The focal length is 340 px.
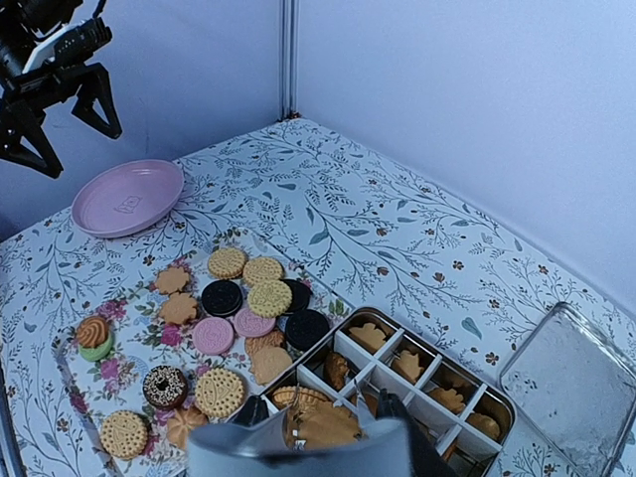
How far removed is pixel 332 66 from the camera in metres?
0.651

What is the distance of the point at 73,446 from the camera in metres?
0.222

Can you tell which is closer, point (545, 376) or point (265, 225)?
point (545, 376)

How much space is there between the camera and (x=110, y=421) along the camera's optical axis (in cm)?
23.9

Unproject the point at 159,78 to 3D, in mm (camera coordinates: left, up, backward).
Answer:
(308, 306, -556)

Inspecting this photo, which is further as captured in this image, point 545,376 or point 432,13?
point 432,13

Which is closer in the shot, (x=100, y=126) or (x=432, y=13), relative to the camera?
(x=100, y=126)

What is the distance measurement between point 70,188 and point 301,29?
1.948 feet

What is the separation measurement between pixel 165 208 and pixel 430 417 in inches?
16.61

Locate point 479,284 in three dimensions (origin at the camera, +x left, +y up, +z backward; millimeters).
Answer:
(-208, -62, -404)

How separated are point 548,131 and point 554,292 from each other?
23.1 centimetres

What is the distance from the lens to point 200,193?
52.5 centimetres

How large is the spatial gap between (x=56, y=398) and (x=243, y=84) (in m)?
0.686

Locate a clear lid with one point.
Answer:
(571, 383)

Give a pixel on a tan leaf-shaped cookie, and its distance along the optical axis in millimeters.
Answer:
(324, 425), 213 millimeters

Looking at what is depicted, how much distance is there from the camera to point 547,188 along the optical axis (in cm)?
43.5

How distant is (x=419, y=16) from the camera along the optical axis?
0.460 meters

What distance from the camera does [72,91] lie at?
0.915 ft

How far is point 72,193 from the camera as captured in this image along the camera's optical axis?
0.544 m
